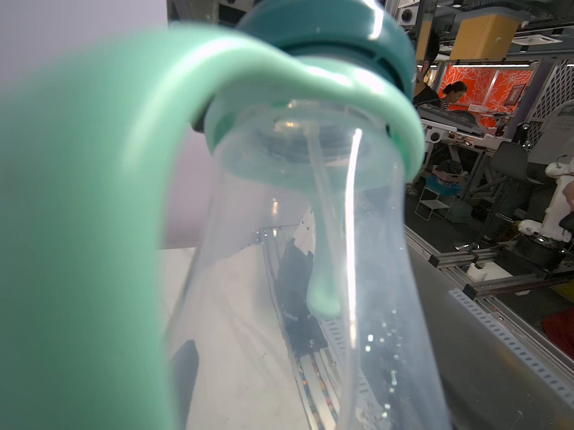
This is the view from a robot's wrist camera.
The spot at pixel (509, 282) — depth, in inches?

25.8 in

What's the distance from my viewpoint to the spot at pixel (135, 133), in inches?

2.1 in

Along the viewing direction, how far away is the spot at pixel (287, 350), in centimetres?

12.0 cm

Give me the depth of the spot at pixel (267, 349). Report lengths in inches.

5.1 in

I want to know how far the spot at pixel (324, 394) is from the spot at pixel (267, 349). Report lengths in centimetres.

9.1 cm

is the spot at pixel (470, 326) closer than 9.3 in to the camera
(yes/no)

no

